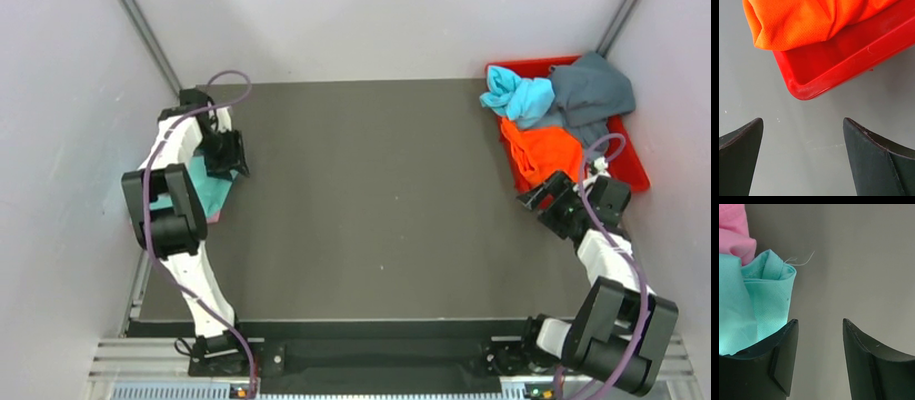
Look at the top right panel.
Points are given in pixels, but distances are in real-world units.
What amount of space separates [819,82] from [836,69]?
0.017 metres

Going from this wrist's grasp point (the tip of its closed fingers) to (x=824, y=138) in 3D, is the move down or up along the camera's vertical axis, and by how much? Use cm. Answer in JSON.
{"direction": "down", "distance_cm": 3.5}

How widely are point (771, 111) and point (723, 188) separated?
8.28 inches

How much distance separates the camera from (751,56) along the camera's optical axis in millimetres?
291

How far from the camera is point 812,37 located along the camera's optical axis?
14.3 centimetres

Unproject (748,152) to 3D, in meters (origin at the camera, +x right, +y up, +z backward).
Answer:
(-0.047, -0.038, -0.107)

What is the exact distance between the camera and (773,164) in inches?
11.53

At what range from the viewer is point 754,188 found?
0.339 meters

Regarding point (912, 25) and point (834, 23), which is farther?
point (834, 23)

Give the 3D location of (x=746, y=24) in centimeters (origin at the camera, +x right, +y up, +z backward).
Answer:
(-13.0, 13.6, -28.8)

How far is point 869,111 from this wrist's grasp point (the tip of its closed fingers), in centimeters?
8.3

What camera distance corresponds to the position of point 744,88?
0.316 m

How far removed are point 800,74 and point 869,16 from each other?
3.59 inches

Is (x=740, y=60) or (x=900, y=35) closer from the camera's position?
(x=900, y=35)

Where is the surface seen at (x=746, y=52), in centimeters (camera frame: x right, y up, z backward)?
(-13.4, 8.7, -29.8)

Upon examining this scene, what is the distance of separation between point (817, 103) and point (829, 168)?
0.304ft

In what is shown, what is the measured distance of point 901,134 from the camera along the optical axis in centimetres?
17.2

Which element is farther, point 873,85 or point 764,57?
point 764,57

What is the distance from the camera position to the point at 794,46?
0.463ft

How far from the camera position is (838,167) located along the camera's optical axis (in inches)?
8.59

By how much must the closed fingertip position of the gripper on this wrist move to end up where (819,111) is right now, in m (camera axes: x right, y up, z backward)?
(0.016, 0.003, -0.076)

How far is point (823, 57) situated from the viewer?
0.186 meters

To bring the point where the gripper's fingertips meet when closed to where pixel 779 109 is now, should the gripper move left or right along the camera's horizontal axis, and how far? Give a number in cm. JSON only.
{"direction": "left", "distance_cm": 5.1}

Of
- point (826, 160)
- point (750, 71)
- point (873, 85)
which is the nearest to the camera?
point (873, 85)

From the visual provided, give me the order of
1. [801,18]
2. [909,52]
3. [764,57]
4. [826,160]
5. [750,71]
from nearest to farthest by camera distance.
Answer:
[801,18] < [909,52] < [826,160] < [764,57] < [750,71]

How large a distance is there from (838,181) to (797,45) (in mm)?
186
